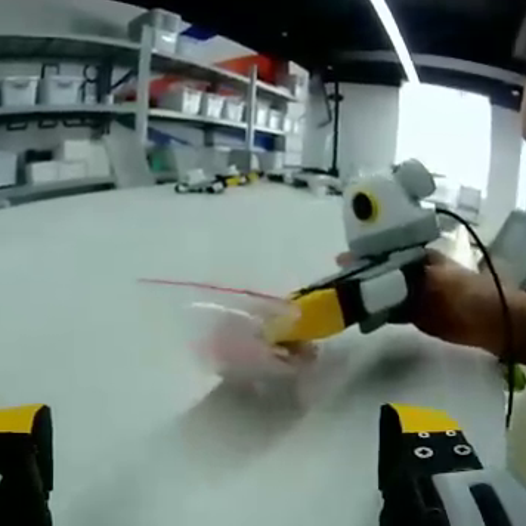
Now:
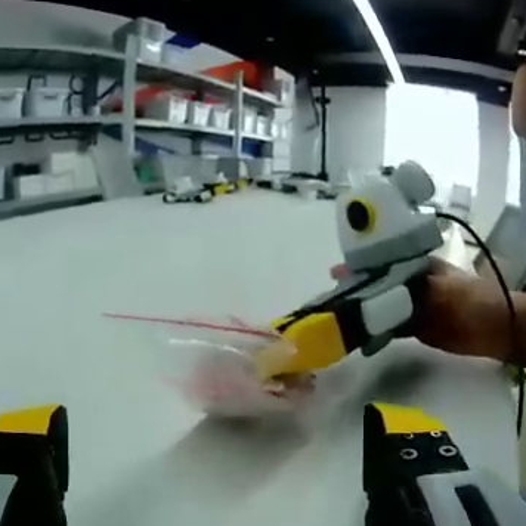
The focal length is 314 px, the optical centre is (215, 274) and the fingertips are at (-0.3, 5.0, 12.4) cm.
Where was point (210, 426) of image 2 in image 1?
[221, 394]
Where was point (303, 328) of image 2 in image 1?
[307, 302]
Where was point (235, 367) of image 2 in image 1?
[246, 331]
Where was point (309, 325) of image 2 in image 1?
[313, 300]
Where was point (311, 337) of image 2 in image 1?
[314, 311]
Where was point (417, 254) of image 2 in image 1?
[414, 245]
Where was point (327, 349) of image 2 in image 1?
[328, 323]
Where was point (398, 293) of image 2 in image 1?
[394, 276]
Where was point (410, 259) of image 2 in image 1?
[407, 248]
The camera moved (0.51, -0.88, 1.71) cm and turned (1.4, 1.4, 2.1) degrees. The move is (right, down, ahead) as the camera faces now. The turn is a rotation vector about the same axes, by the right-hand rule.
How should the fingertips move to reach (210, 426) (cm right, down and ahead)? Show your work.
In image 1: (221, 394)
Lens distortion: too large to triangulate
Depth by eye ≈ 18.0 cm
Right of the camera ≈ -0.3 cm
Down from the camera ≈ 9.5 cm
Offset = (right, down, depth) - fingertips = (-0.3, 9.5, 18.0) - (-0.3, 5.0, 12.4) = (0.0, 4.5, 5.6) cm
Between the fingers? no
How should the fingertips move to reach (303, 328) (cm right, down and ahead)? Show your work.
In image 1: (307, 302)
Lens distortion: small
With the camera's turn undone = (307, 302) rotated by (-1.4, -1.4, -2.1) degrees = (300, 306)
Shift in y = 306 - 328 = -22 px
Pixels from centre = 306 - 274 = 32 px
Depth = (focal length · move down - pixels from centre · move ahead) / shift = (314 · (-0.88) - 32 · 1.71) / (-22) = (-276.32 - 54.72) / (-22) = -331.04 / (-22) = 15.0 cm
Right of the camera ≈ 4.4 cm
Down from the camera ≈ 2.7 cm
Offset = (right, down, depth) - fingertips = (4.4, 2.7, 15.0) - (-0.3, 5.0, 12.4) = (4.7, -2.3, 2.6) cm
Between the fingers? no
